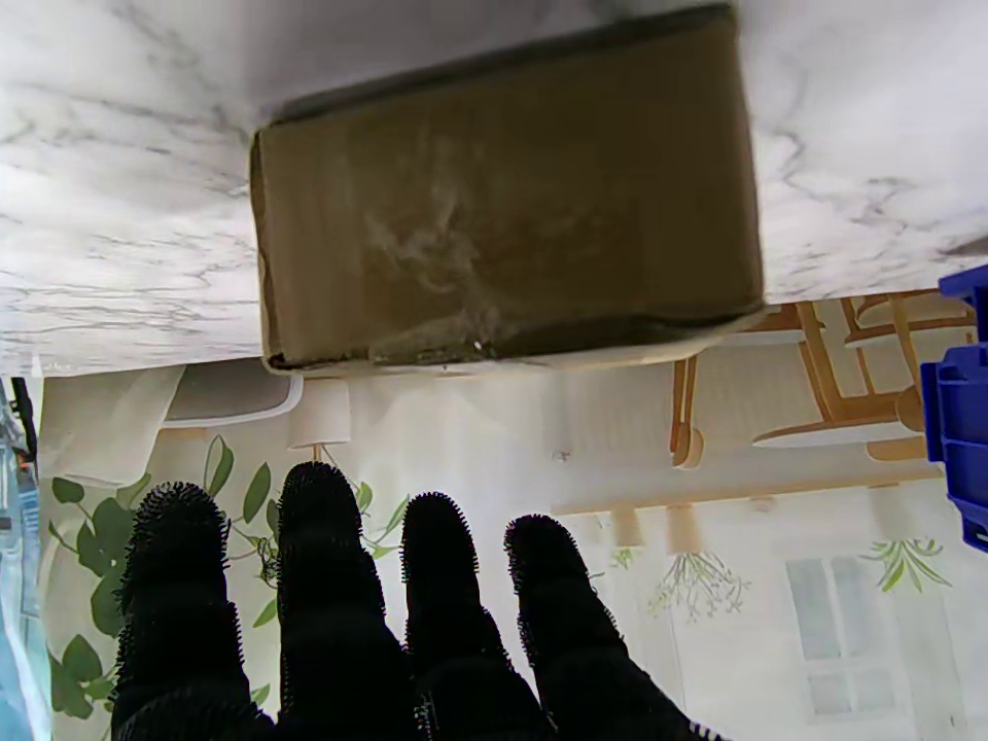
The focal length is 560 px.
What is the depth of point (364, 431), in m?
0.571
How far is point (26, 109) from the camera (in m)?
0.088
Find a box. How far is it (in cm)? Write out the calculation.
Location: (503, 202)
Endpoints: (257, 222), (753, 177)
Span in pixels = √((753 - 257)² + (222 - 177)²) = 498 px
Actual span ≈ 8.2 cm
Depth = focal length × actual span / span in pixels = 560 × 8.2 / 498 = 9.2 cm
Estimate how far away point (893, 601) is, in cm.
55.5
